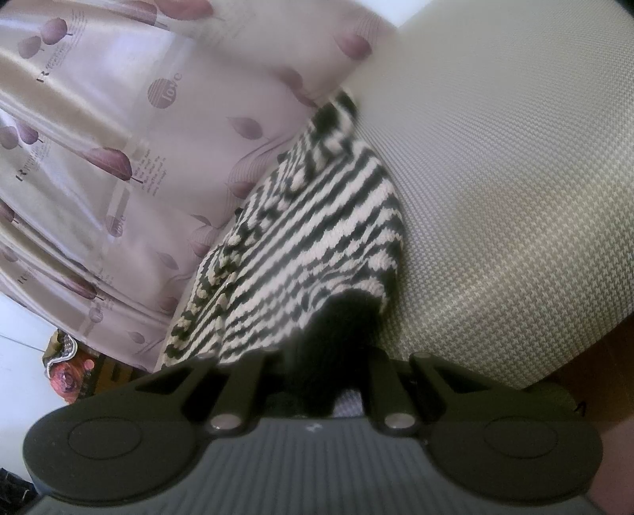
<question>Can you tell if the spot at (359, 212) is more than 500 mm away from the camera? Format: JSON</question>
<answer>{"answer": false}</answer>
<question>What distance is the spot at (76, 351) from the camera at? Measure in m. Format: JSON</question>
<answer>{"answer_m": 0.993}</answer>
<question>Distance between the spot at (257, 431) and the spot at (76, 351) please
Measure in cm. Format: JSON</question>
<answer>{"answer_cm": 150.6}</answer>
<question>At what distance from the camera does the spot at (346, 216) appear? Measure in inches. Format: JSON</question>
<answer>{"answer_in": 8.6}</answer>
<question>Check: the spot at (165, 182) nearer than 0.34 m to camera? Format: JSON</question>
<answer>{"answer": false}</answer>
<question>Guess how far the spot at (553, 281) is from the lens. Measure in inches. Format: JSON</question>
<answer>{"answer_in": 3.4}</answer>
